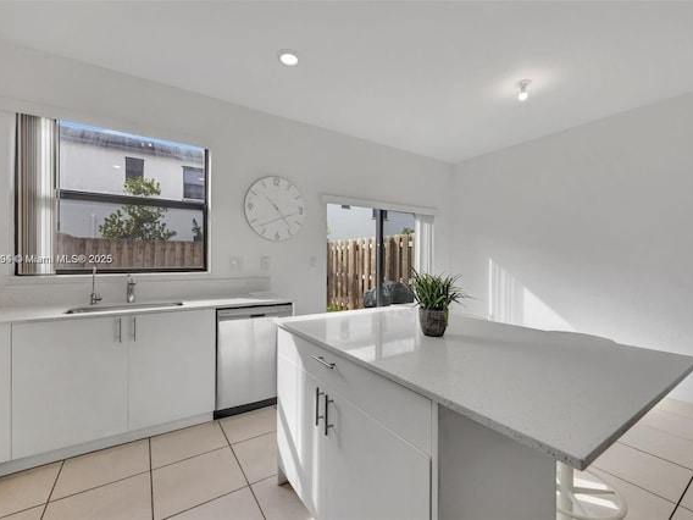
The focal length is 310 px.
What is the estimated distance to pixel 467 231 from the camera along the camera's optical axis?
173 inches

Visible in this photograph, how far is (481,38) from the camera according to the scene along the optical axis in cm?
206

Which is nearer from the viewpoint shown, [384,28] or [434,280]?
[434,280]

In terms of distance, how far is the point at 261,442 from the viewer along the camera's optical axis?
2.08 m

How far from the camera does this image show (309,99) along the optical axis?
2820 millimetres

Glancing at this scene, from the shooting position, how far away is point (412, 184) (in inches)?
166

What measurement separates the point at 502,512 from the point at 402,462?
1.11 feet

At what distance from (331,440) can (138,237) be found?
2.34 metres

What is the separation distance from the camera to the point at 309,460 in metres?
1.36

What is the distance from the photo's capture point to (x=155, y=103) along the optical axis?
2.55m

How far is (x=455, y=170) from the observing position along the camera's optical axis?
4.61 m

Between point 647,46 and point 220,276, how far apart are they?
3621mm

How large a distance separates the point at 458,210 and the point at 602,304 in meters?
2.06

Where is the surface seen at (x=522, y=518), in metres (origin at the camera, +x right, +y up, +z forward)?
(0.54, -0.80, 0.97)

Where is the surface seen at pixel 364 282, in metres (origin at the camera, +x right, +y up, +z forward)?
(0.23, -0.29, 4.08)

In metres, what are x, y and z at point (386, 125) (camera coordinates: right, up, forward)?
(0.43, 1.45, 3.36)

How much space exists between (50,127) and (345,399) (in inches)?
109

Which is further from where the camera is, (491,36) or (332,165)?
(332,165)

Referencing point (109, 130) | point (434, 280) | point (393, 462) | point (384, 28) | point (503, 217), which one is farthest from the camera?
point (503, 217)

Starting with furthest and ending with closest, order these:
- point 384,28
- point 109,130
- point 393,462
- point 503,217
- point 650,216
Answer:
point 503,217 > point 650,216 > point 109,130 > point 384,28 > point 393,462

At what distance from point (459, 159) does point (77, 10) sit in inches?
162

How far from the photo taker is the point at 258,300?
8.29ft

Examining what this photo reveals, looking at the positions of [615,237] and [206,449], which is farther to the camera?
[615,237]
